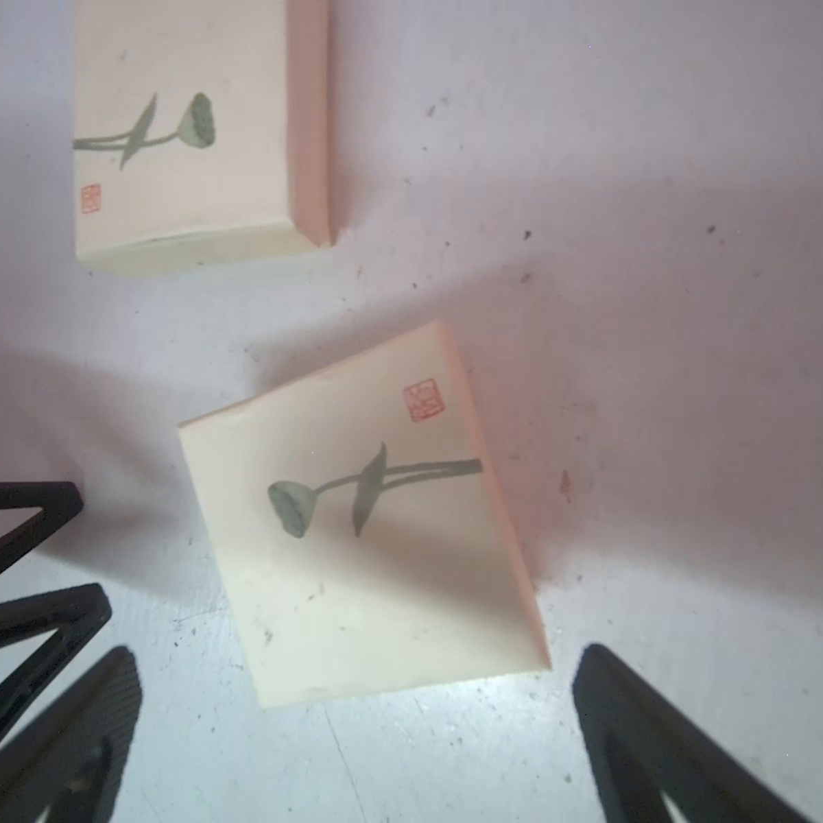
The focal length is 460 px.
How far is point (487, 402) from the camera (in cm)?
15.7
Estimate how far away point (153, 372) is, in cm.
20.0
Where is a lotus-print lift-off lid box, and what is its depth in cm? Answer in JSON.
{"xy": [200, 78], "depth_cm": 15.0}
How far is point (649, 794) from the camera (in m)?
0.082
